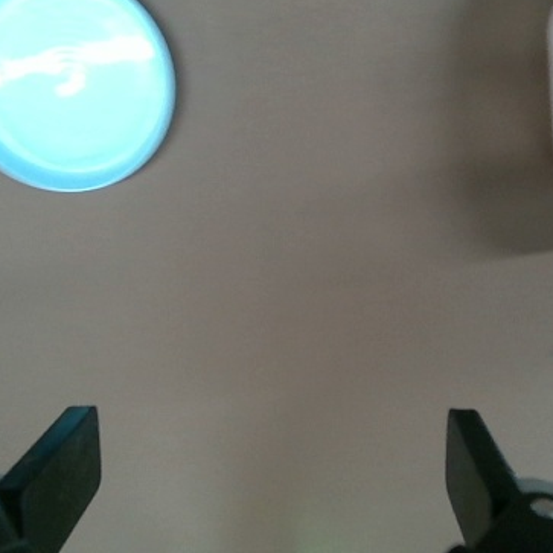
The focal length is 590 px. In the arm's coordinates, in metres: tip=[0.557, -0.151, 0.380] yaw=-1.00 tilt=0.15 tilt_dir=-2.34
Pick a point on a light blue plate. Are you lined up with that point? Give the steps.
Light blue plate: at (58, 66)
Going straight down, the gripper lands at: (283, 189)
Error right in the image ≈ -0.188 m
Error up in the image ≈ 0.113 m
Image right, in the arm's axes = (cos(yaw), sin(yaw)) = (cos(-1.00), sin(-1.00)) = (0.540, -0.841)
Image up, in the arm's axes = (-sin(yaw), cos(yaw)) = (0.841, 0.540)
Move = error right · image right + error up · image up = -0.188 · (0.540, -0.841) + 0.113 · (0.841, 0.540) = (-0.006, 0.219) m
Goal = tip + move = (0.557, -0.151) + (-0.006, 0.219) = (0.551, 0.068) m
Length of the move = √((-0.006)² + 0.219²) = 0.219 m
Lined up (within 0.02 m)? 0.219 ≥ 0.02, so no
